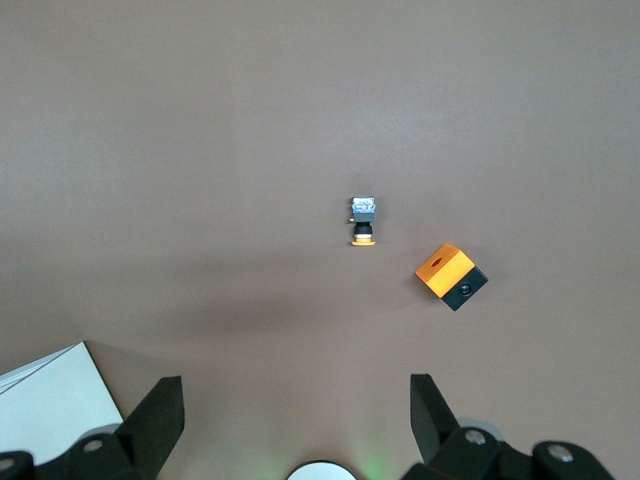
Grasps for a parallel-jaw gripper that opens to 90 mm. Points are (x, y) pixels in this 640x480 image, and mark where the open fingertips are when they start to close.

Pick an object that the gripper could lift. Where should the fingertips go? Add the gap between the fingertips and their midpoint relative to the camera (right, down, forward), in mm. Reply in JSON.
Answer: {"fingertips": [[430, 295], [475, 261]], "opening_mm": 87, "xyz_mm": [204, 58, 606]}

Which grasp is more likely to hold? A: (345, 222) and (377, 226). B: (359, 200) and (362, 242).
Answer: A

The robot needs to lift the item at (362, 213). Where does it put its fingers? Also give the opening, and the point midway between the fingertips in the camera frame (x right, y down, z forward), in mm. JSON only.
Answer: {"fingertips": [[346, 220], [378, 219]], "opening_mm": 52, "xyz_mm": [65, -35, 631]}

